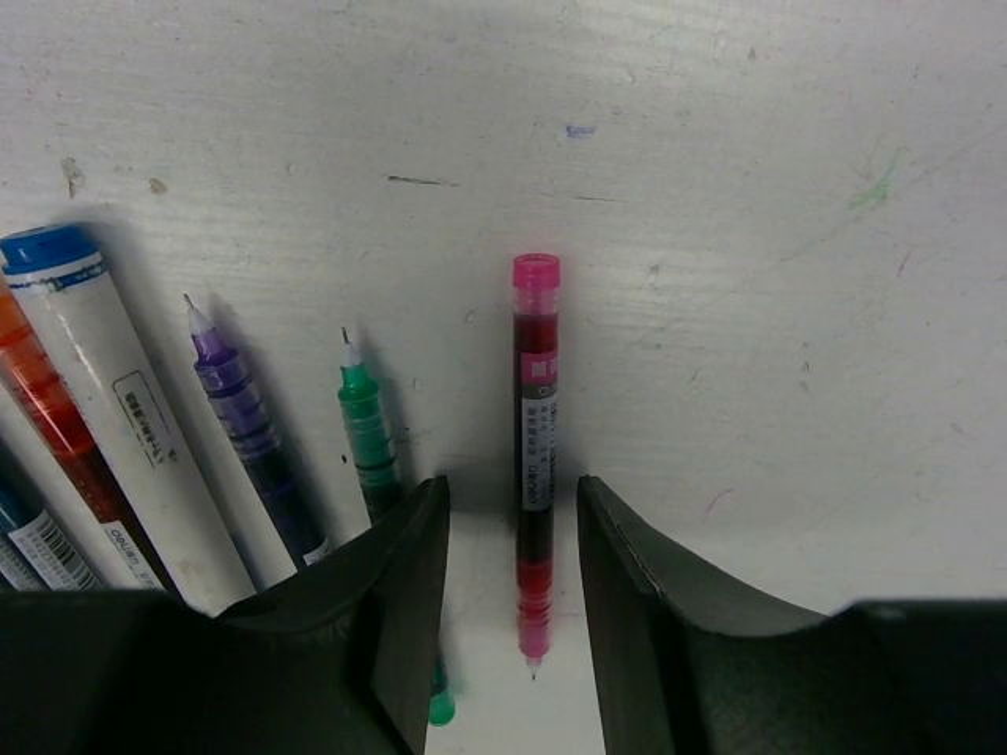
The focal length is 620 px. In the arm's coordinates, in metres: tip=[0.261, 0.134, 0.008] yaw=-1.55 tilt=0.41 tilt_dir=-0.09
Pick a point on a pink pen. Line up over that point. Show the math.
Pink pen: pixel (535, 411)
Spot straight below the gripper: (510, 461)
Error right in the picture ≈ 0.005 m
Error up in the picture ≈ 0.019 m
Picture right, in the arm's axes = (cos(yaw), sin(yaw)) = (cos(-1.55), sin(-1.55)) = (0.021, -1.000)
Picture up, in the arm's axes = (-sin(yaw), cos(yaw)) = (1.000, 0.021)
Move = error right × picture right + error up × picture up = 0.005 × (0.021, -1.000) + 0.019 × (1.000, 0.021) = (0.019, -0.005) m
New position = tip + move = (0.261, 0.134) + (0.019, -0.005) = (0.280, 0.129) m
Length of the move = √(0.019² + (-0.005)²) = 0.01965 m
Lined up before the move (within 0.02 m)? 0.01965 < 0.02, so yes
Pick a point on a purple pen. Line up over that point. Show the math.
Purple pen: pixel (244, 425)
Spot straight below the gripper: (510, 461)
Error right in the picture ≈ -0.057 m
Error up in the picture ≈ 0.017 m
Picture right, in the arm's axes = (cos(yaw), sin(yaw)) = (cos(-1.55), sin(-1.55)) = (0.021, -1.000)
Picture up, in the arm's axes = (-sin(yaw), cos(yaw)) = (1.000, 0.021)
Move = error right × picture right + error up × picture up = -0.057 × (0.021, -1.000) + 0.017 × (1.000, 0.021) = (0.016, 0.057) m
New position = tip + move = (0.261, 0.134) + (0.016, 0.057) = (0.277, 0.191) m
Length of the move = √(0.016² + 0.057²) = 0.059 m
Lined up before the move (within 0.02 m)? 0.059 ≥ 0.02, so no
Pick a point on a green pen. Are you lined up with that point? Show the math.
Green pen: pixel (365, 427)
Spot straight below the gripper: (510, 461)
Error right in the picture ≈ -0.031 m
Error up in the picture ≈ 0.017 m
Picture right, in the arm's axes = (cos(yaw), sin(yaw)) = (cos(-1.55), sin(-1.55)) = (0.021, -1.000)
Picture up, in the arm's axes = (-sin(yaw), cos(yaw)) = (1.000, 0.021)
Move = error right × picture right + error up × picture up = -0.031 × (0.021, -1.000) + 0.017 × (1.000, 0.021) = (0.016, 0.031) m
New position = tip + move = (0.261, 0.134) + (0.016, 0.031) = (0.277, 0.165) m
Length of the move = √(0.016² + 0.031²) = 0.035 m
Lined up (within 0.02 m)? 0.035 ≥ 0.02, so no
